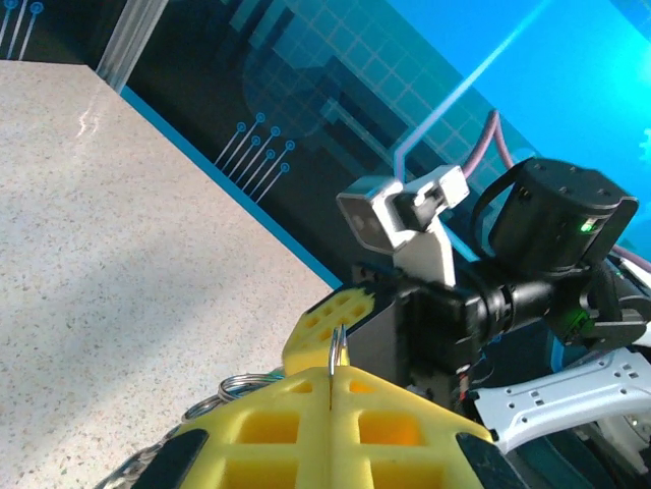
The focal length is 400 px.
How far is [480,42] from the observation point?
0.590 meters

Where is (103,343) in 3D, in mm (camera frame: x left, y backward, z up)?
(216, -382, -97)

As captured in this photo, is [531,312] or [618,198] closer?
[618,198]

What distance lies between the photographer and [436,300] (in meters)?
0.230

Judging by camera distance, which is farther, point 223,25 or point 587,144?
point 223,25

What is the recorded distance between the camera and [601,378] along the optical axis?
432 millimetres

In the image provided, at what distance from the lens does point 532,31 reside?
1.867 ft

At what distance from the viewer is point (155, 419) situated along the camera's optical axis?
365 mm

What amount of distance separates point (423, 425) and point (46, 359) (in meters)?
0.382

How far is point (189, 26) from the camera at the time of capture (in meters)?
0.695

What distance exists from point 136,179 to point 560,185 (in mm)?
545

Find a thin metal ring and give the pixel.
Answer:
[339, 348]

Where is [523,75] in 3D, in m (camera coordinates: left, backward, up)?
(-0.299, -0.592, 0.253)

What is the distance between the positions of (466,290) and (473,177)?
0.489 meters

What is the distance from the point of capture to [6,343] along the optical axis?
32.8cm

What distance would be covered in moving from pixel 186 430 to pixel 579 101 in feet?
2.303

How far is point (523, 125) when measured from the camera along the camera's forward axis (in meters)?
0.616

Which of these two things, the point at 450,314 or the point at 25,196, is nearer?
the point at 450,314
